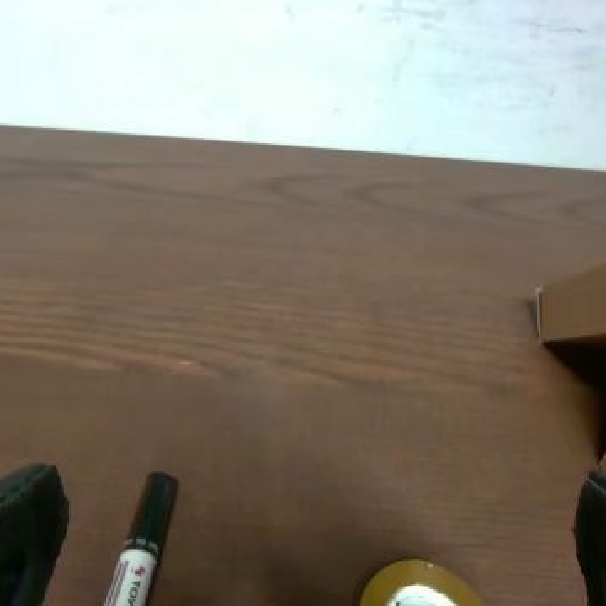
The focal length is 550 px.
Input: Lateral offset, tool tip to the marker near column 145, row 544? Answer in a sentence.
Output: The side offset from the fingertips to the marker near column 145, row 544 works out to 7.2 cm to the left.
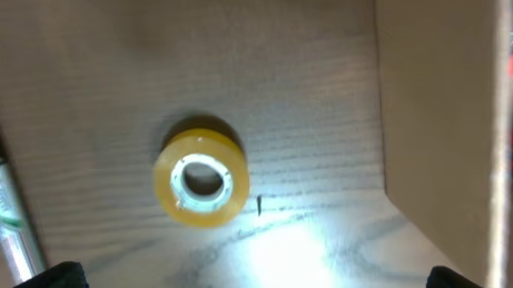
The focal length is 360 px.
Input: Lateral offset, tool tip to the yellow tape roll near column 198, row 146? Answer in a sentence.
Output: The side offset from the fingertips to the yellow tape roll near column 198, row 146 works out to 2.8 cm to the left.
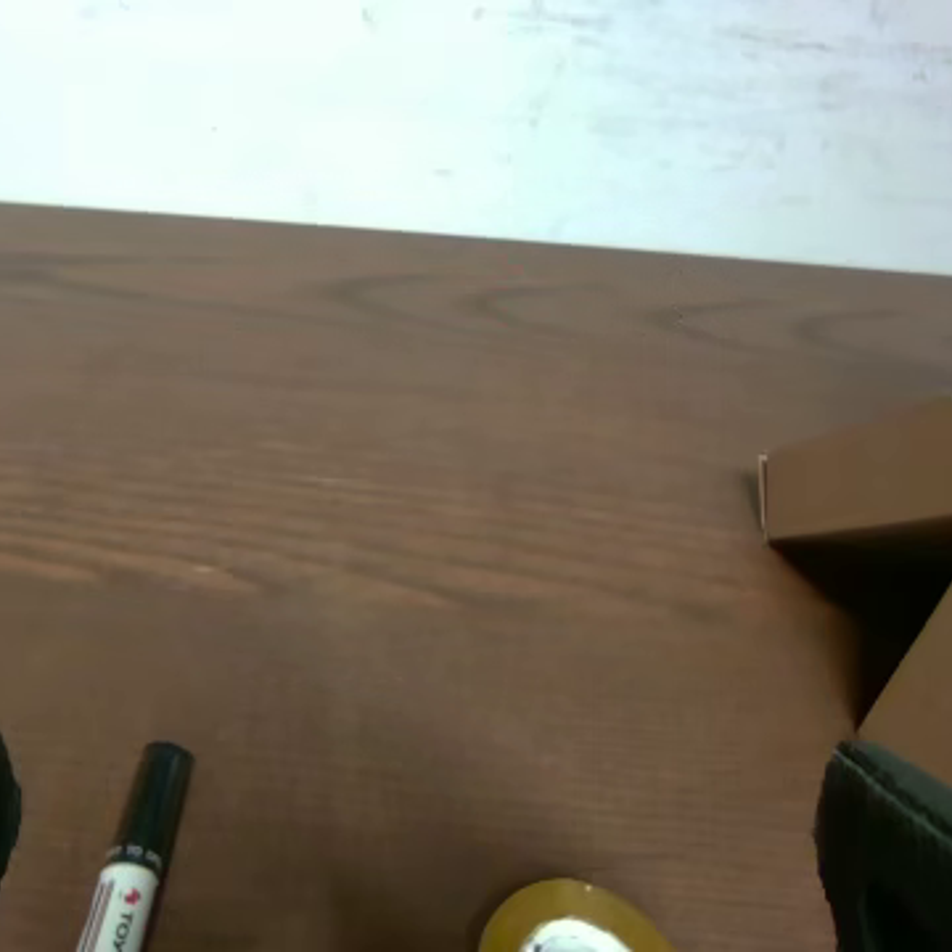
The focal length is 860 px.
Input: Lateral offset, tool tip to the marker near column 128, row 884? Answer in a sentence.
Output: The side offset from the fingertips to the marker near column 128, row 884 works out to 7.3 cm to the left.
